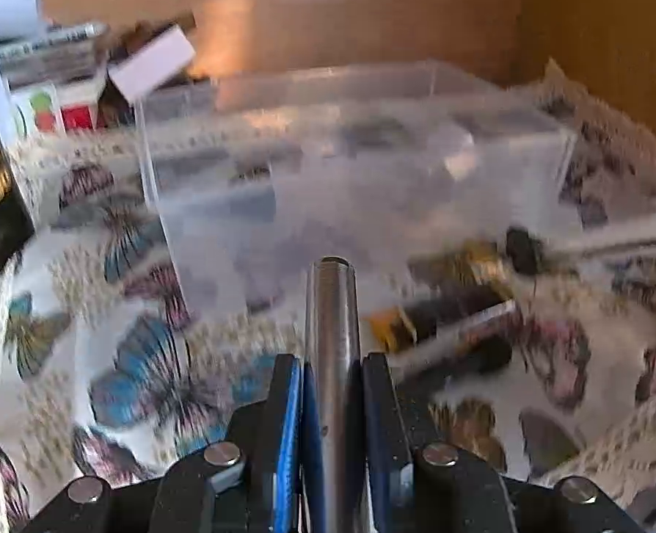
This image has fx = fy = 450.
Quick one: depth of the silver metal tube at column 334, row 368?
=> 4.4 inches
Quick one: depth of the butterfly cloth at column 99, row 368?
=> 7.6 inches
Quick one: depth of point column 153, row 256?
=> 10.1 inches
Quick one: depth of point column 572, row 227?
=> 11.6 inches
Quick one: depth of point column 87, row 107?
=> 11.5 inches
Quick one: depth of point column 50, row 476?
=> 5.7 inches
